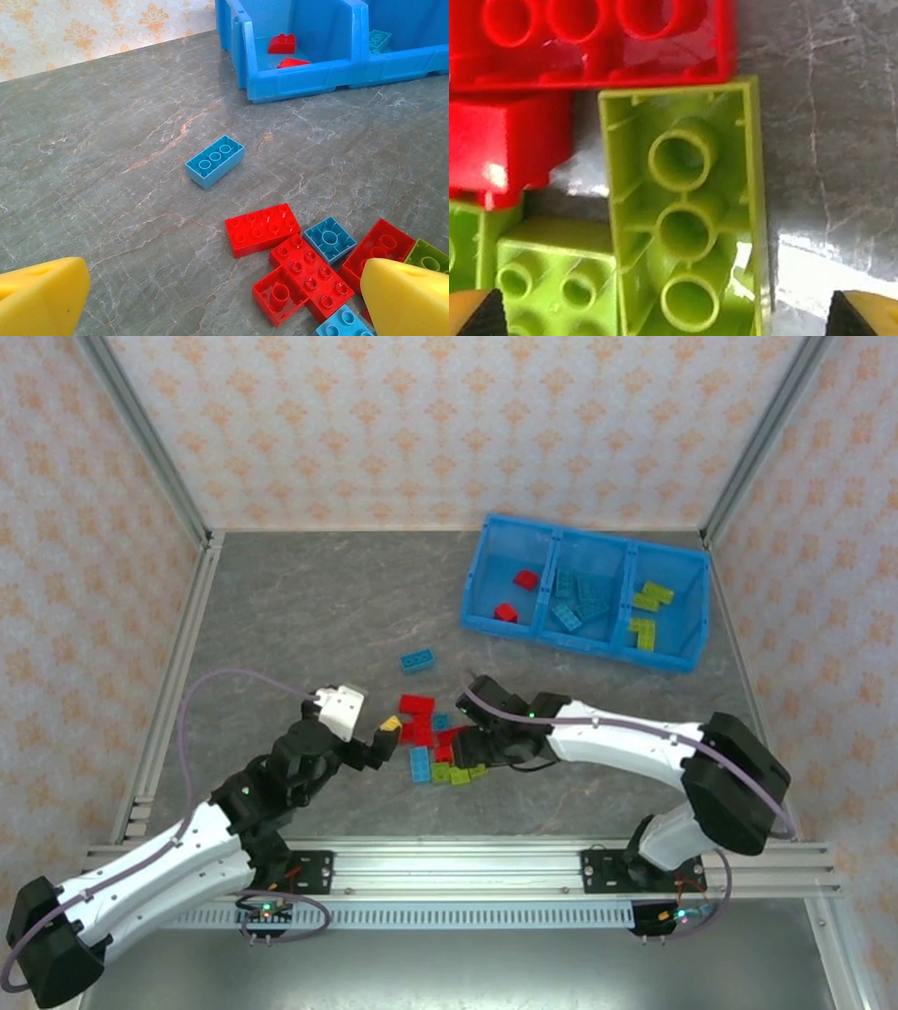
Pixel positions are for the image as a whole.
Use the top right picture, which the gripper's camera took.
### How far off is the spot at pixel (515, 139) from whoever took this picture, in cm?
About 11.8 cm

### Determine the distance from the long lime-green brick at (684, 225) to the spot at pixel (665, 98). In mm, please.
About 29 mm

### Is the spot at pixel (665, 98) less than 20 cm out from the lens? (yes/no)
Yes

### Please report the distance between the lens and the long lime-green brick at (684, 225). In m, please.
About 0.127 m

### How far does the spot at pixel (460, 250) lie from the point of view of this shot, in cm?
About 14.0 cm

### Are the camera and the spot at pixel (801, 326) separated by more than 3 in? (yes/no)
Yes

